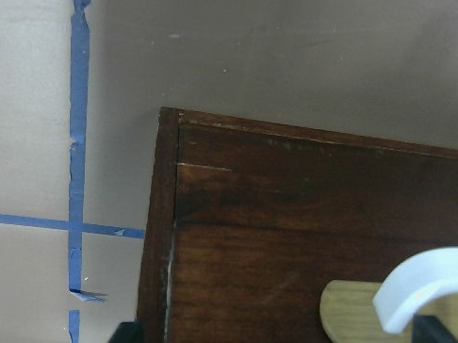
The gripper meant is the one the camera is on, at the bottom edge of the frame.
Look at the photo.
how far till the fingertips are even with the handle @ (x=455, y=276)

Approximately 0.010m

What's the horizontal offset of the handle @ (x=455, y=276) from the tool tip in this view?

0.070m right

